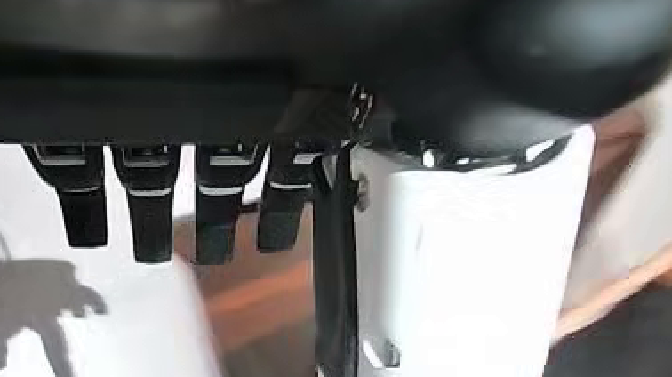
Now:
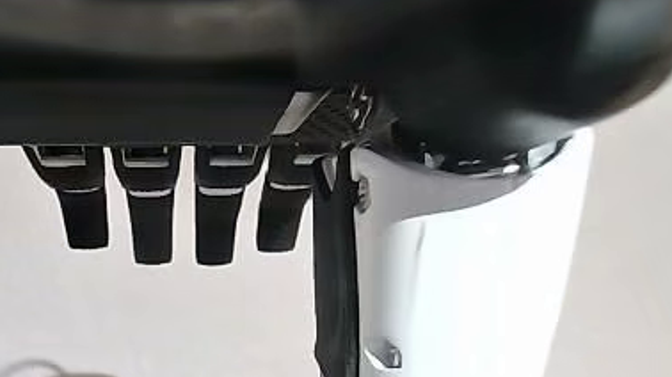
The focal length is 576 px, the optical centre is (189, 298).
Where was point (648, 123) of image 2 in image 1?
out of view
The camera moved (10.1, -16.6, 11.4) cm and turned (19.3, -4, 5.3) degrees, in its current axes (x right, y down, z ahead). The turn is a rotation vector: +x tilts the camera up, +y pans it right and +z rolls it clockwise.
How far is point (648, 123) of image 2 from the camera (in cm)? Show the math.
In image 1: out of view, so can't triangulate
Depth ≈ 101.8 cm
